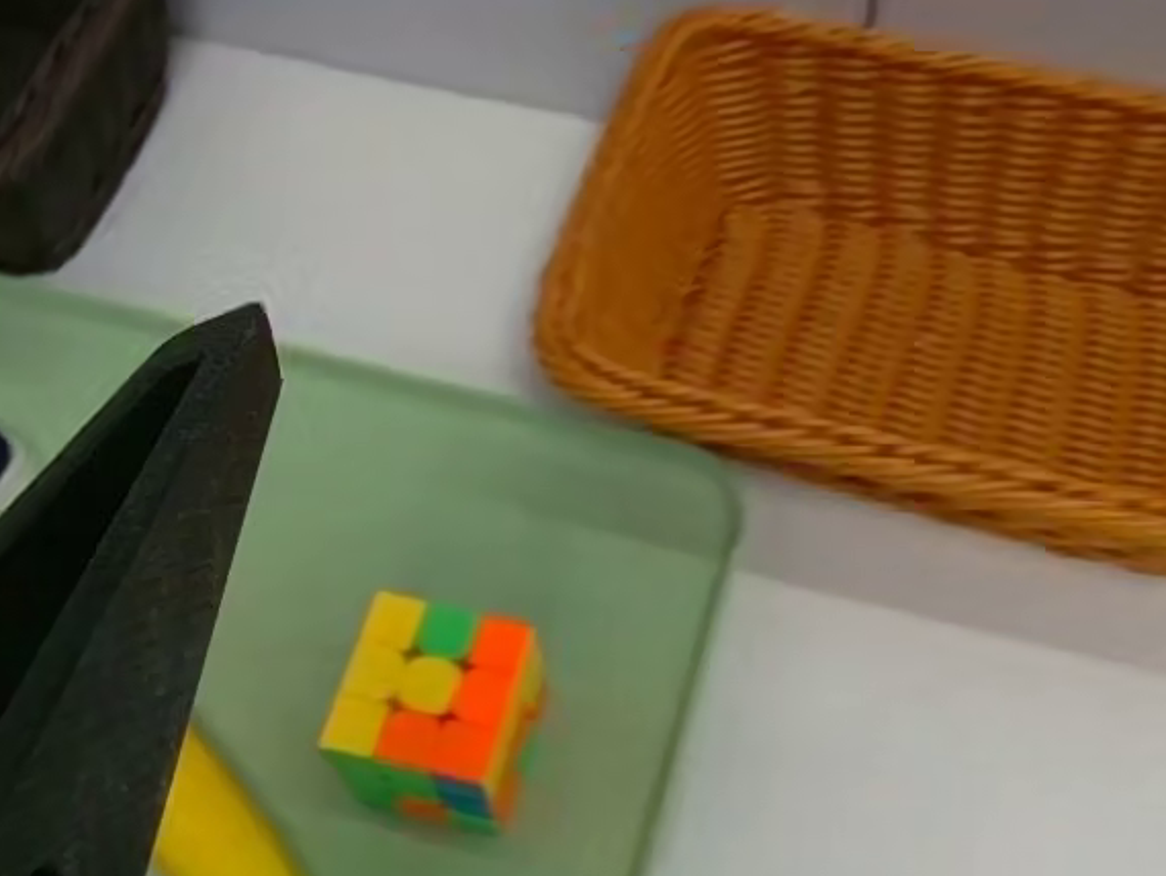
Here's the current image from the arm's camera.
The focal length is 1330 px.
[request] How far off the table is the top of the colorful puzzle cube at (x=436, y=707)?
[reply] 57 mm
